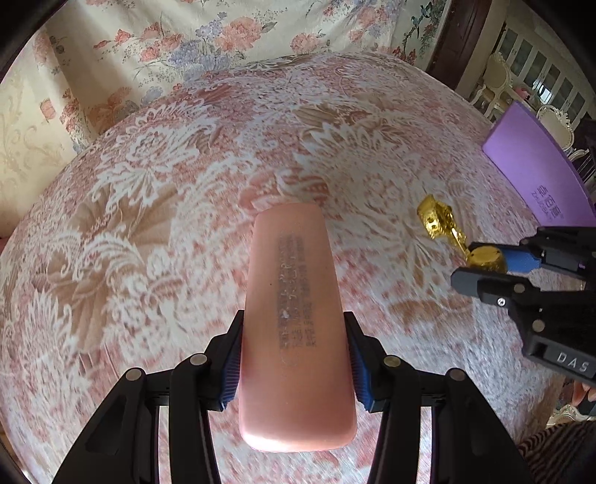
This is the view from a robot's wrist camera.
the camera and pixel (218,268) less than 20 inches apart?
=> yes
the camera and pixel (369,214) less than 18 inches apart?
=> yes
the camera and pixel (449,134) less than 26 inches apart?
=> yes
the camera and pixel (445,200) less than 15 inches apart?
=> yes
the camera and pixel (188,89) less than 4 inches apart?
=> no
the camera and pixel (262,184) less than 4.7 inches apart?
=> no
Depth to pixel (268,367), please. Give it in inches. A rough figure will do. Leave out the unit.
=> 3
